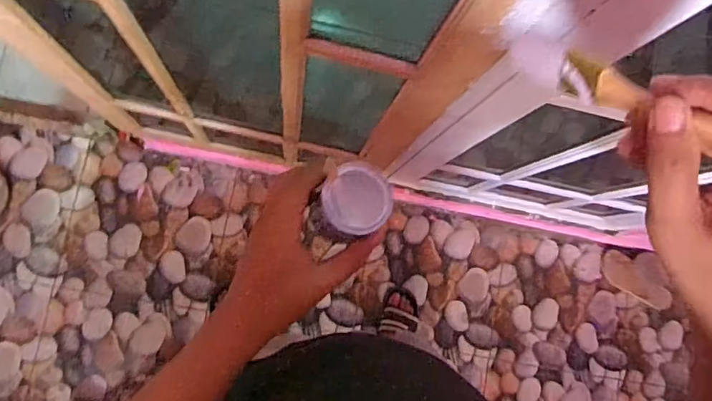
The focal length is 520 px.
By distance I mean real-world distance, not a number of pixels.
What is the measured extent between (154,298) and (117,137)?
1.492 feet

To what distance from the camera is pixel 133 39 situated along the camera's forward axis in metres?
0.651

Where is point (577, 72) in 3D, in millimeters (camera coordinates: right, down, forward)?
(127, -73, 299)

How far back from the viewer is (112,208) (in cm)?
143.4

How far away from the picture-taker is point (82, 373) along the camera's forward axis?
1.403 metres

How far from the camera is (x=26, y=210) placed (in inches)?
55.72

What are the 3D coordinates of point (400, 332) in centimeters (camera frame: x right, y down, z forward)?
(12.1, 36.4, 143.4)

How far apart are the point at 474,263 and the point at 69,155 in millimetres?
1185

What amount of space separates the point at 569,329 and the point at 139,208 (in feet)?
4.203

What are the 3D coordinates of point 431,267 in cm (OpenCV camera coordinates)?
(22.1, 19.5, 151.9)

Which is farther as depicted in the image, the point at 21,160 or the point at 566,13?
the point at 21,160

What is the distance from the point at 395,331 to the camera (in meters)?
1.440

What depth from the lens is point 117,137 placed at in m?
1.434

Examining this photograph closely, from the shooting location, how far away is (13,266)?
1.391m

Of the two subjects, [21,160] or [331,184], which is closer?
[331,184]

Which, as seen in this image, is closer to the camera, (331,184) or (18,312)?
(331,184)

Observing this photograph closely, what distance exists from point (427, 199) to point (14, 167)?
1.120 metres

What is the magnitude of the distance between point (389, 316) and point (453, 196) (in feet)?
1.265

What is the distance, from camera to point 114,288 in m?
1.415

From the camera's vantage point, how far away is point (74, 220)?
1.429 metres

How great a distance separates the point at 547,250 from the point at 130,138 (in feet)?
4.007
